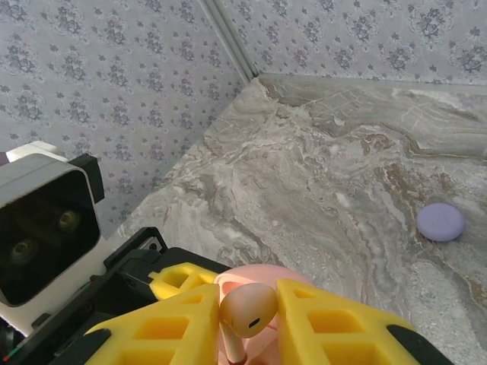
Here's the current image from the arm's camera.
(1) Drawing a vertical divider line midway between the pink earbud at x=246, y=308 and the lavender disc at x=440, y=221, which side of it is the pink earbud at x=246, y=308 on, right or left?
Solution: Left.
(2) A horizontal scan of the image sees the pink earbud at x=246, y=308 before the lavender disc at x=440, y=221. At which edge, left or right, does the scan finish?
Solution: Right.
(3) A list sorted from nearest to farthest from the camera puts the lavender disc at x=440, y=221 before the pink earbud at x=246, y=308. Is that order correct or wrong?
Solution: Wrong.
